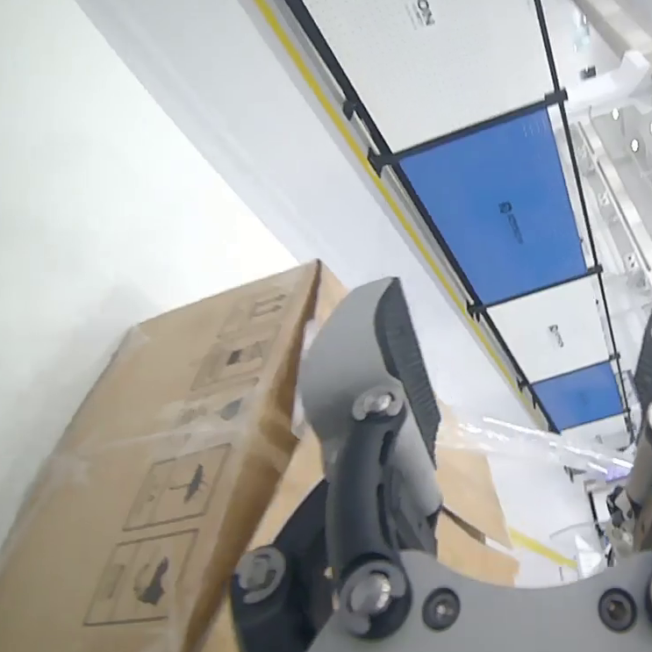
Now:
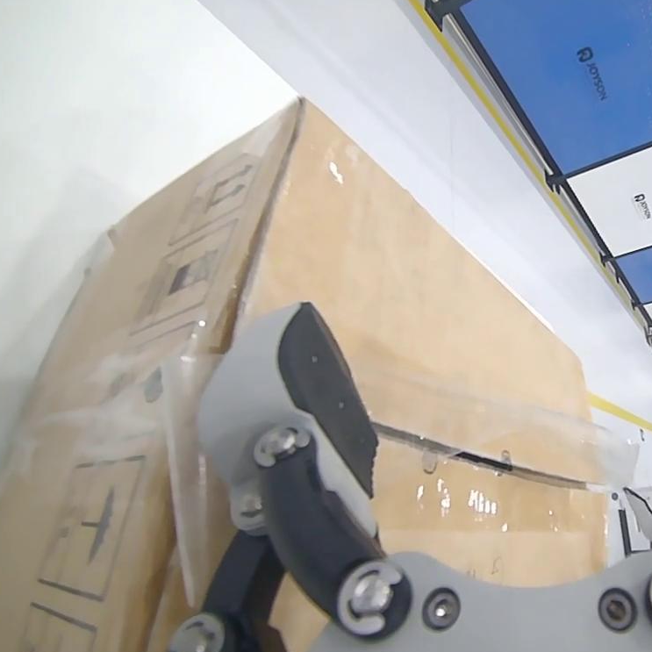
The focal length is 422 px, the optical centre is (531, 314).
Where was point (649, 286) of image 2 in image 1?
[565, 412]
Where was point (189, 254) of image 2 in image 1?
[240, 343]
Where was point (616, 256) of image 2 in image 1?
[533, 382]
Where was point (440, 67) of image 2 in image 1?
[378, 206]
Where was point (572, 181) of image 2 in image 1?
[491, 310]
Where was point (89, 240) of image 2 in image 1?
[119, 331]
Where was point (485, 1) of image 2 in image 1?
[422, 159]
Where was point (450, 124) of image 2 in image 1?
[382, 254]
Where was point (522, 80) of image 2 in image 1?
[450, 223]
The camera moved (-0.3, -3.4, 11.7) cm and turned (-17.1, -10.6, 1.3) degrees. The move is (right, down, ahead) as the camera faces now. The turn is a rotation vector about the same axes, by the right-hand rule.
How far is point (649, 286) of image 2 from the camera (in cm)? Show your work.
Same point in image 1: (565, 412)
Lens distortion: small
Corrected for the turn = (565, 412) rotated by (17.1, 10.6, -1.3) degrees = (645, 283)
Disparity in x = 645 - 649 = -4 px, too small to triangulate
Estimated depth ≈ 488.1 cm
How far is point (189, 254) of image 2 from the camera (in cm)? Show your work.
Same point in image 1: (240, 343)
Lens distortion: too large to triangulate
Estimated depth ≈ 14.1 cm
